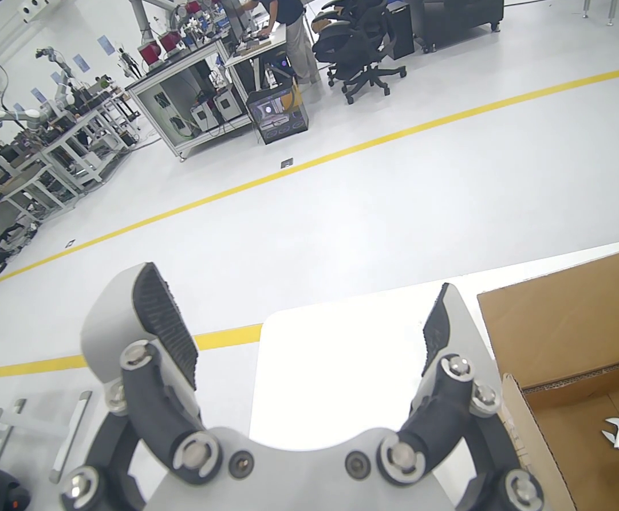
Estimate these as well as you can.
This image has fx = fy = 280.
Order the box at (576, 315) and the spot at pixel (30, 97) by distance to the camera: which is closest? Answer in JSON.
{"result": "box at (576, 315)"}
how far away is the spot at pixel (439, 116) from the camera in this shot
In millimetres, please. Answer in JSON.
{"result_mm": 2149}
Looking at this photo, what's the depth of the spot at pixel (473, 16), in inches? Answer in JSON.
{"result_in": 108.9}
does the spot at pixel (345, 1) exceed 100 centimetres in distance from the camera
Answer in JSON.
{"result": true}
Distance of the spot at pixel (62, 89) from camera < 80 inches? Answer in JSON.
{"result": false}
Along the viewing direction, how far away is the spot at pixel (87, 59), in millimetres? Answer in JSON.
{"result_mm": 5534}
